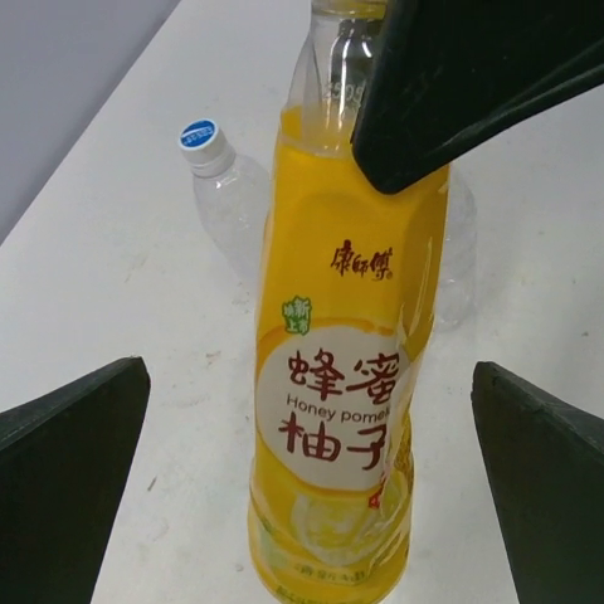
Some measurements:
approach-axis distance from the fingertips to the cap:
22 centimetres
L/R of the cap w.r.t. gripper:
Left
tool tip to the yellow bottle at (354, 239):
5 centimetres
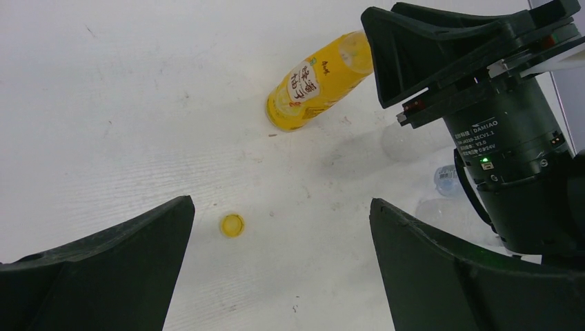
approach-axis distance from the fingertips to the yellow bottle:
17 centimetres
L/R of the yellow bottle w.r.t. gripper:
Right
